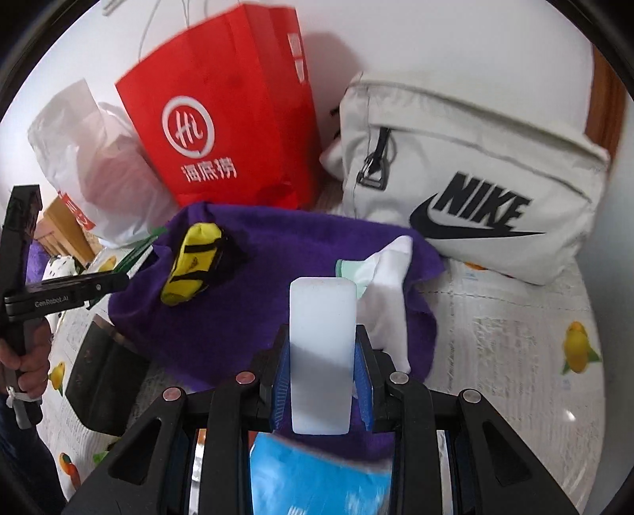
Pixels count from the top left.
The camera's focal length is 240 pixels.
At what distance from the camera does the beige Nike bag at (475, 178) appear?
17.4cm
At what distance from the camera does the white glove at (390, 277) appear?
16.7cm
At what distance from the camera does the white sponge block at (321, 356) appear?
10.6cm
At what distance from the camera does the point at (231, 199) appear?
30.3cm
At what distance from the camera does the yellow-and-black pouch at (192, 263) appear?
26.4cm
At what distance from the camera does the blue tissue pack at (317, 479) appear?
10.0cm
